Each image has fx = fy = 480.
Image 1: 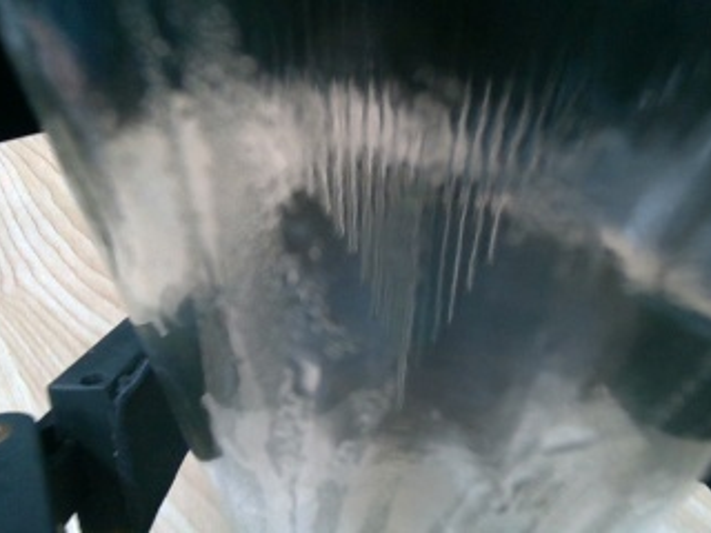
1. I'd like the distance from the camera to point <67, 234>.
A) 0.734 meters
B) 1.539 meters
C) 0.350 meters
C
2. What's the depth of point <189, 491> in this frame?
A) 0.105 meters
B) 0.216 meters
B
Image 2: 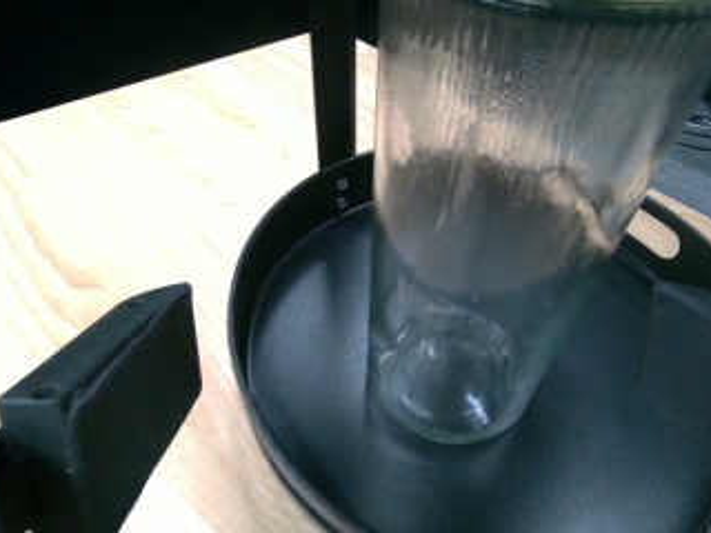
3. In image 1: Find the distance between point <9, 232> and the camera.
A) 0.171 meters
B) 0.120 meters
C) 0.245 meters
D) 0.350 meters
D
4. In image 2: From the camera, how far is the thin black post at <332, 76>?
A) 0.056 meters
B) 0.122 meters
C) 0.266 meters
C
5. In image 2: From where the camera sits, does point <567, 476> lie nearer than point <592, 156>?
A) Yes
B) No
B
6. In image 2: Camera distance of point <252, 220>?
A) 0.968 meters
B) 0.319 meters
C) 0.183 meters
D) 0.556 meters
B
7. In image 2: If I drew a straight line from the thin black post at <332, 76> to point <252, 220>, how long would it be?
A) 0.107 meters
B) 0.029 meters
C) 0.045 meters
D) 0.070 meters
A
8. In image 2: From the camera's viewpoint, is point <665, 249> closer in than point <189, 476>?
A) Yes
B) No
B
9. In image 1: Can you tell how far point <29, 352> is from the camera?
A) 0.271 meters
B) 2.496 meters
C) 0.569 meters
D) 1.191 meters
A
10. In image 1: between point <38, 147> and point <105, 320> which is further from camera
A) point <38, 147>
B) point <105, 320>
A
